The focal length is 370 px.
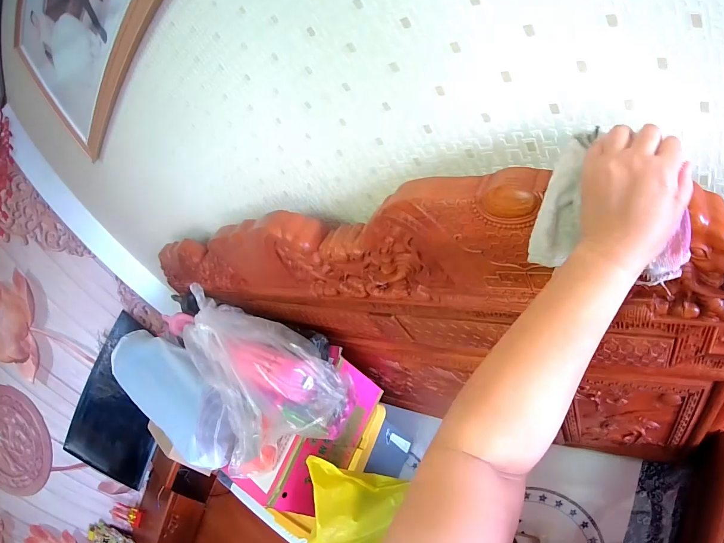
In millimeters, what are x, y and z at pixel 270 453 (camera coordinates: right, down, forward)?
(-216, 376, 705)

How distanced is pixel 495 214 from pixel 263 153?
0.44 m

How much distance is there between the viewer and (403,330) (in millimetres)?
633

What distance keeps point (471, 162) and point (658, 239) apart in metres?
0.26

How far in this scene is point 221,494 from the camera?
175.9 centimetres

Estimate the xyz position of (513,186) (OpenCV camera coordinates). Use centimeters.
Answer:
(13.7, -8.2, 31.4)

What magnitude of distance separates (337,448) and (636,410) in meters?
0.66

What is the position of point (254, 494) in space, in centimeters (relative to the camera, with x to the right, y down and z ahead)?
(-27.1, 47.7, 68.9)

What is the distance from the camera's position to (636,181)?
188 mm

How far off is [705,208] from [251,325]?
81.7cm

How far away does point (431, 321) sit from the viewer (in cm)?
56.0

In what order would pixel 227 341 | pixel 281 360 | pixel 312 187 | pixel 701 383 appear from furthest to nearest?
pixel 227 341
pixel 281 360
pixel 312 187
pixel 701 383

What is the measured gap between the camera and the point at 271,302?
0.88 metres

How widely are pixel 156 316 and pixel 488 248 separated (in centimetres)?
246.7

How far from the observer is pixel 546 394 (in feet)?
0.71

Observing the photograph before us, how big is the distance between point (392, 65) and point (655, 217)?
31.2cm

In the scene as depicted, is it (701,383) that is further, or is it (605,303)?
(701,383)

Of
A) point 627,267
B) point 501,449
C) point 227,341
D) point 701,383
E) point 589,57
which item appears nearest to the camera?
point 627,267

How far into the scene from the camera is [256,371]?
0.76m

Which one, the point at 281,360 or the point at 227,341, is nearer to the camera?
the point at 281,360

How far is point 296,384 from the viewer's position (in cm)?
68.7

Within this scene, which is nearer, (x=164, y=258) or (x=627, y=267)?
(x=627, y=267)

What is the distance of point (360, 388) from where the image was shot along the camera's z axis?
2.766 ft
